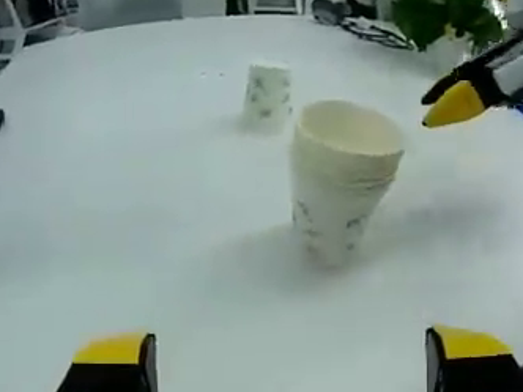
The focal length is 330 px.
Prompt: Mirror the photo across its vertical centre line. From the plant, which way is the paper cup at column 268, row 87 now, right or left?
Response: right

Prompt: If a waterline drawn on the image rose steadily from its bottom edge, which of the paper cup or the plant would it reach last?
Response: the plant

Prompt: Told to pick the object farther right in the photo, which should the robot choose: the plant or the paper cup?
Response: the plant

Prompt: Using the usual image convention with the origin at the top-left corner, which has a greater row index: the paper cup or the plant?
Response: the paper cup

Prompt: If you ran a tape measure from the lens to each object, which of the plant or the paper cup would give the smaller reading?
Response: the paper cup

